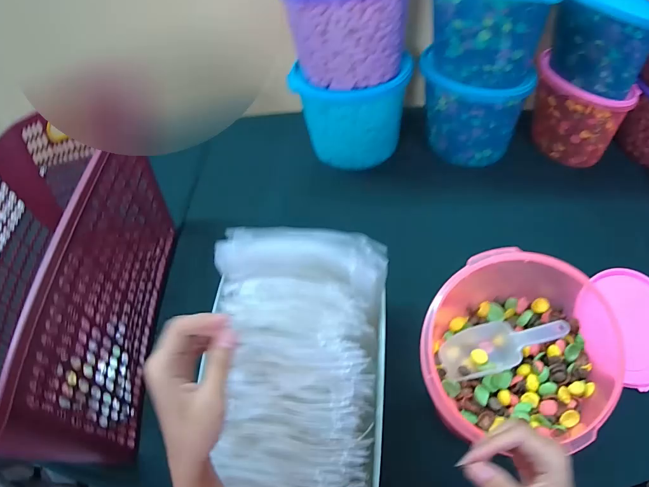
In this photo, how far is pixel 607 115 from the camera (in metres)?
0.543

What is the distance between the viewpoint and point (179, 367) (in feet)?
0.800

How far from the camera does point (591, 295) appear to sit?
1.631ft

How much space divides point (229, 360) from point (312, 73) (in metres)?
0.483

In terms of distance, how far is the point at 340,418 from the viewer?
390mm

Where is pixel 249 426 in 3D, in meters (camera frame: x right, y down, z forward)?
(-0.092, 0.201, 0.400)

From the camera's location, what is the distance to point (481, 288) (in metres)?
0.449

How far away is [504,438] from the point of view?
21.3 centimetres

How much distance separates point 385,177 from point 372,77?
0.726 feet

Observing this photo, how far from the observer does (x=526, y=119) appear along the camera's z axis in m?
0.710

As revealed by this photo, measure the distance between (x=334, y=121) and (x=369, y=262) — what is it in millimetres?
299

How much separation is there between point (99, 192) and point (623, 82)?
81.9 cm

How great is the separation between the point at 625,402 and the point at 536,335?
2.689 feet

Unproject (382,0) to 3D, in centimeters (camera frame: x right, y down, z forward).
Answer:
(6.4, -33.8, 46.3)

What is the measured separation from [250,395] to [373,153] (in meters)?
0.471

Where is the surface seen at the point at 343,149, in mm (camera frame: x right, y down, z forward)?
(31, -170, 695)

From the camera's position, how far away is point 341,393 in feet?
1.334

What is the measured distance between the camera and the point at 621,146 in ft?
2.187
